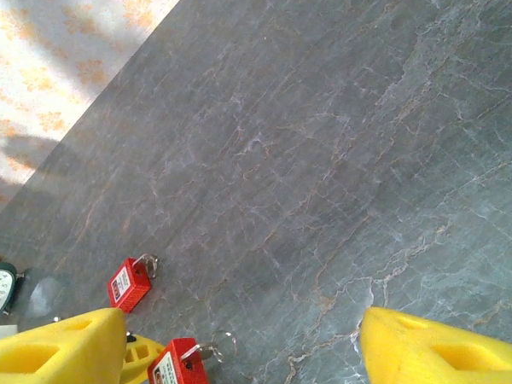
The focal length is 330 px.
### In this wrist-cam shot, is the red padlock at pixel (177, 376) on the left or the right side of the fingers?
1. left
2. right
1

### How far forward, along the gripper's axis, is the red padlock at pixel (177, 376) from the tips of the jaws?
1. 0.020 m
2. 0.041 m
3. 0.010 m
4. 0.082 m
4

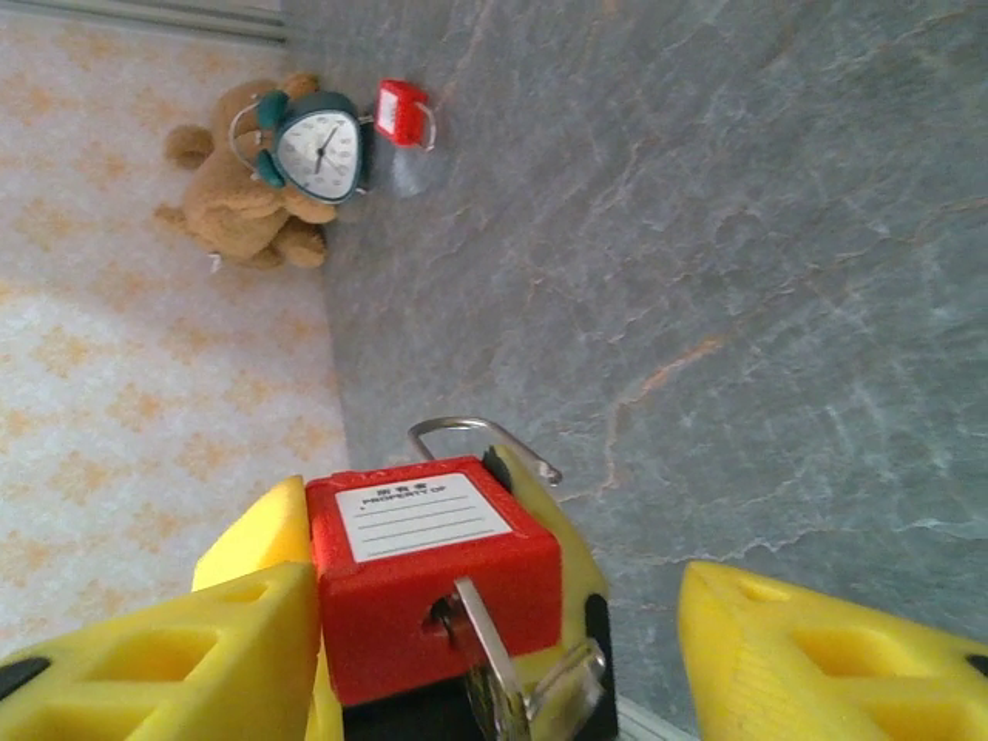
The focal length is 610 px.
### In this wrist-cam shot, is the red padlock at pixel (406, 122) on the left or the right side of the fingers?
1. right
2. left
2

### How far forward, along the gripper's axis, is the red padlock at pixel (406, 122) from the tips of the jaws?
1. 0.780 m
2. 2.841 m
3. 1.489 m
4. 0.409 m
4

